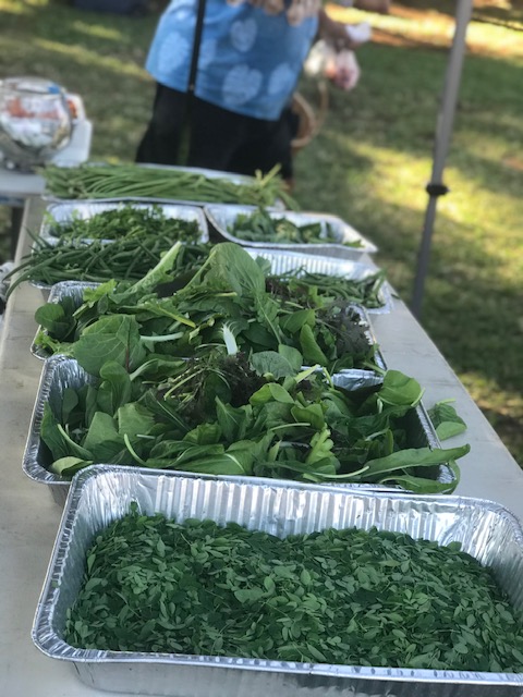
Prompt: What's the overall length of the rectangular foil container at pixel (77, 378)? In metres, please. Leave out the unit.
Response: 0.54

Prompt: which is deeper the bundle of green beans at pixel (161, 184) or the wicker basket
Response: wicker basket

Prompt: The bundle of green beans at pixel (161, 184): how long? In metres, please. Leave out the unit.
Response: 0.46

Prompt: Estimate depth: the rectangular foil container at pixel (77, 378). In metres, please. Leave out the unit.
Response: 1.98

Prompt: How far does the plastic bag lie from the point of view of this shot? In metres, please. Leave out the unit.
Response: 3.80

